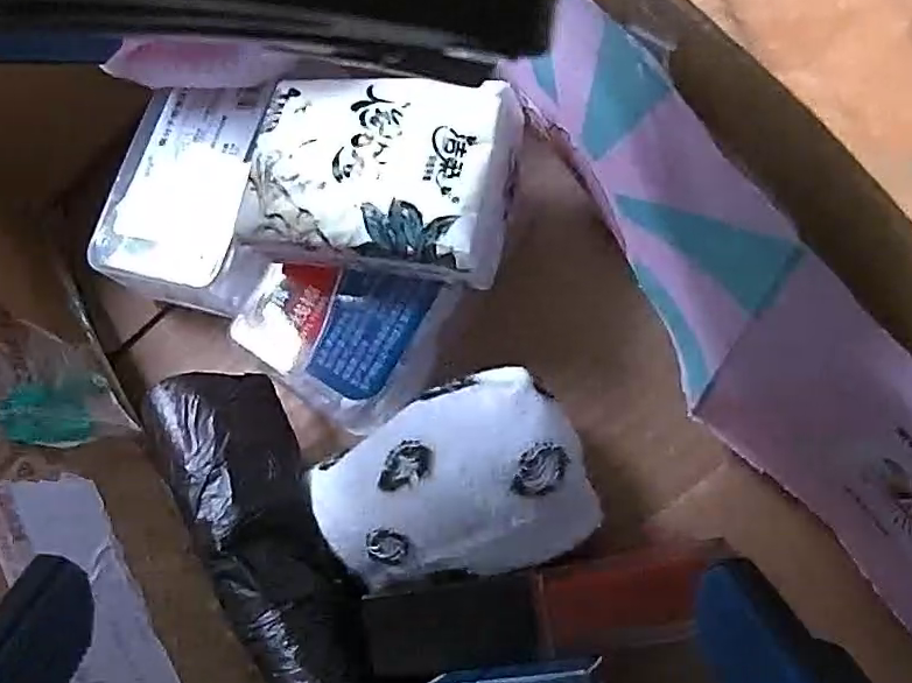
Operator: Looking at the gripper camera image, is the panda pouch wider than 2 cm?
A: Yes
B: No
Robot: A
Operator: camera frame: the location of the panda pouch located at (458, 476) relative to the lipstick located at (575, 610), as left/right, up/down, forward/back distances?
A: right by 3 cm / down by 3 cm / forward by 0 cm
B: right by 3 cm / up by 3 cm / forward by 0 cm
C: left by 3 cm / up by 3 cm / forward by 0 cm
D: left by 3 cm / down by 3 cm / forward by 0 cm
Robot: C
